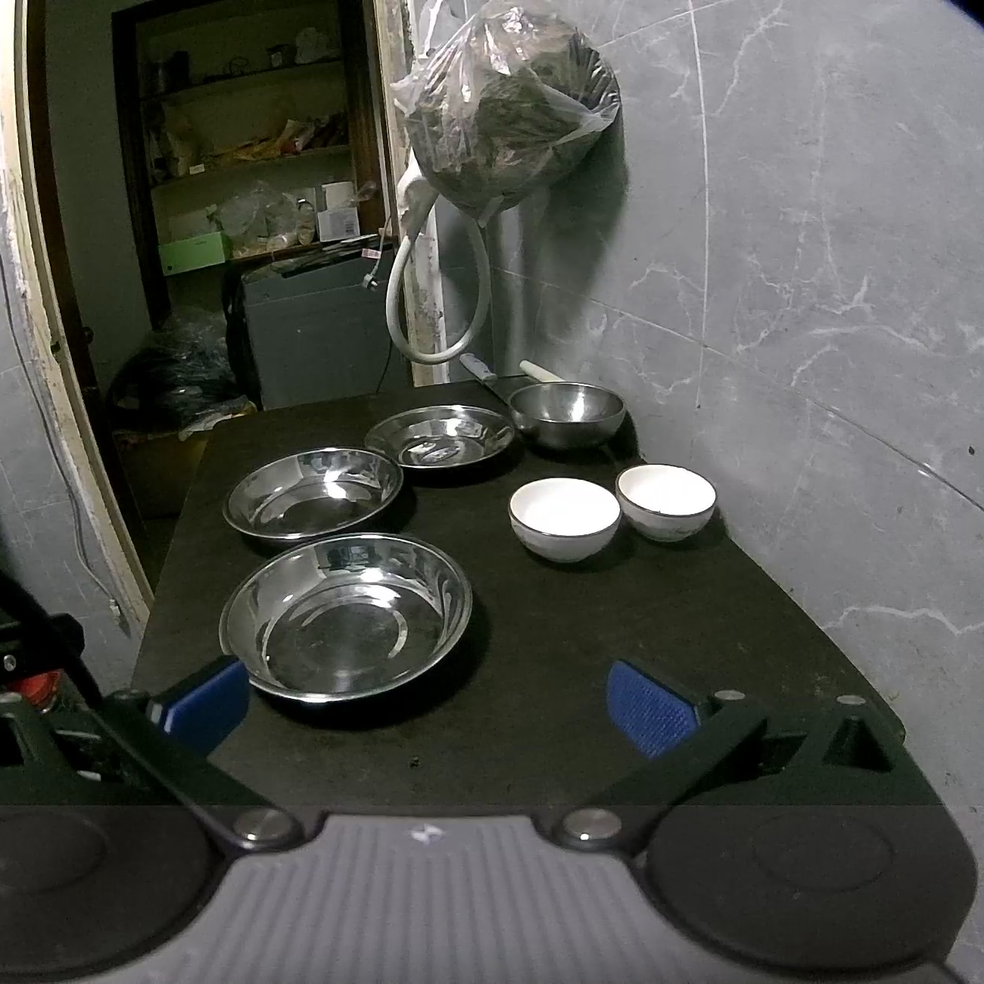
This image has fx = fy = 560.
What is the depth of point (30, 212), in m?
0.725
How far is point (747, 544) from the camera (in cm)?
41.5
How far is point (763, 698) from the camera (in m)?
0.289
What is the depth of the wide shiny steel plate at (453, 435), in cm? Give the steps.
Real span ≈ 16.2 cm
Edges: (366, 443), (514, 430)
Span in the image = sqrt((514 - 366)^2 + (443 - 430)^2) = 149 px
Distance = focal length * real span / span in the image = 560 * 16.2 / 149 = 60.9 cm
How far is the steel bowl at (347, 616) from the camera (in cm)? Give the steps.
Real span ≈ 16.5 cm
Edges: (222, 648), (470, 586)
Span in the image = sqrt((470 - 222)^2 + (648 - 586)^2) = 256 px
Distance = focal length * real span / span in the image = 560 * 16.5 / 256 = 36.1 cm
